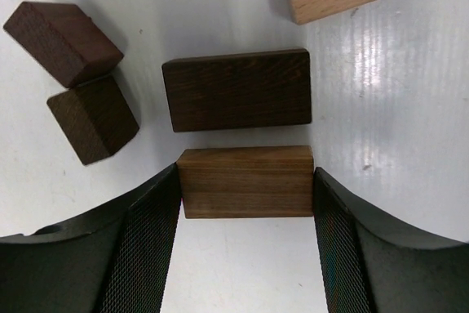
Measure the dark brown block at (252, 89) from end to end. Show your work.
True size ≈ 5.8 cm
Edge pixels: (167, 96), (310, 85)
Size in pixels = √((310 − 167)² + (96 − 85)²) = 143 px
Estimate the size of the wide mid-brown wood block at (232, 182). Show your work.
True size ≈ 5.7 cm
Edge pixels: (181, 183), (312, 181)
Size in pixels = √((312 − 181)² + (183 − 181)²) = 131 px
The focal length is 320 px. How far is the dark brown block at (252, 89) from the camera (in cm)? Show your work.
Distance from the camera = focal length × true size ÷ size in pixels = 320 × 5.8 ÷ 143 = 13.0 cm
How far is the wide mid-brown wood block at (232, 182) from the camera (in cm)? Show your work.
Distance from the camera = focal length × true size ÷ size in pixels = 320 × 5.7 ÷ 131 = 13.9 cm
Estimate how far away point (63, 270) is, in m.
0.060
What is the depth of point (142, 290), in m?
0.098
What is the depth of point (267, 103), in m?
0.129
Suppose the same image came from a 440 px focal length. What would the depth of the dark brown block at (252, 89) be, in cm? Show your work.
Distance from the camera = focal length × true size ÷ size in pixels = 440 × 5.8 ÷ 143 = 17.8 cm
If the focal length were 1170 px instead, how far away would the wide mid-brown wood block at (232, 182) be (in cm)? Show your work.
Distance from the camera = focal length × true size ÷ size in pixels = 1170 × 5.7 ÷ 131 = 50.9 cm
